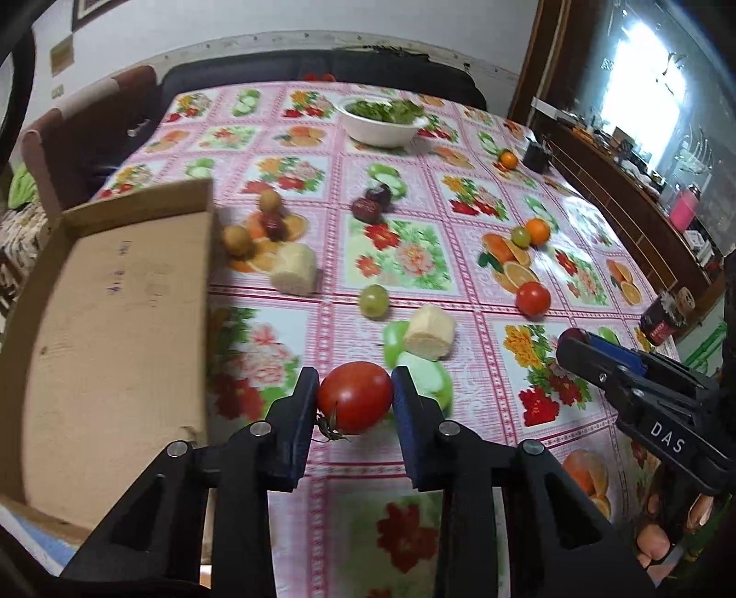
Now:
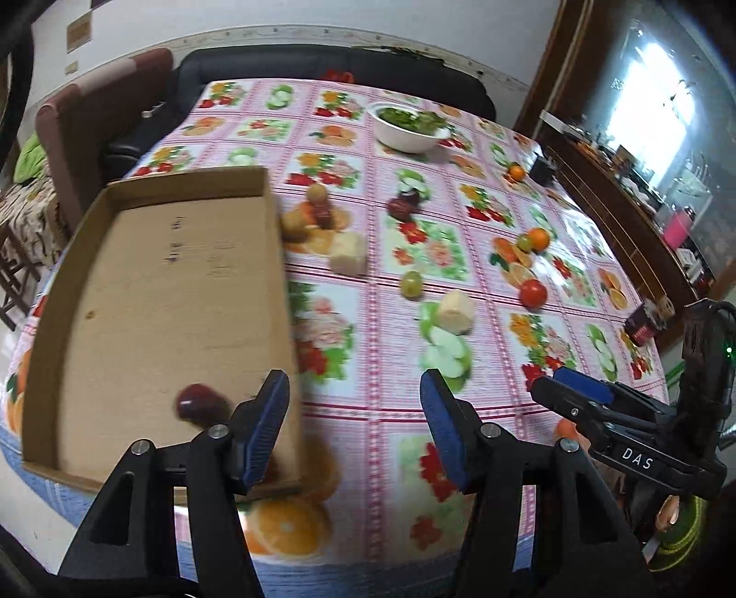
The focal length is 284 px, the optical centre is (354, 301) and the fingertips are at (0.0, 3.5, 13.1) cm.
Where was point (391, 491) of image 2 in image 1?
[338, 560]
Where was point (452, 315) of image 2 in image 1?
[422, 339]
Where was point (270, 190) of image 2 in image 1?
[218, 203]
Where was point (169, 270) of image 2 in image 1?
[111, 300]
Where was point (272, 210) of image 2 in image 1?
[215, 226]
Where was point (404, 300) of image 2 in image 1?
[365, 321]
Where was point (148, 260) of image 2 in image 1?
[95, 290]
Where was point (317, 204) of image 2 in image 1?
[267, 214]
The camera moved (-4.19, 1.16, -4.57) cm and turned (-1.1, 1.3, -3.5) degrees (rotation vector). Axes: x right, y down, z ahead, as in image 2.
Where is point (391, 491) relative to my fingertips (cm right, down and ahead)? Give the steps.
Same point in image 1: (338, 560)
Lens distortion: too large to triangulate
Estimated depth ≈ 14.9 cm
Right of the camera ≈ 2.3 cm
Down from the camera ≈ 11.9 cm
From the fingertips = (right, down, depth) - fingertips = (2.3, 11.9, 14.9) - (0.0, 3.5, 13.1) = (2.3, 8.4, 1.8) cm
Between the fingers? no
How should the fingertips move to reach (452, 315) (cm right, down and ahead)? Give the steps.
Same point in image 1: (422, 339)
Lens distortion: too large to triangulate
Estimated depth ≈ 22.2 cm
Right of the camera ≈ 8.0 cm
Down from the camera ≈ 1.1 cm
From the fingertips = (right, down, depth) - fingertips = (8.0, 1.1, 22.2) - (0.0, 3.5, 13.1) = (8.0, -2.4, 9.1) cm
Between the fingers? no
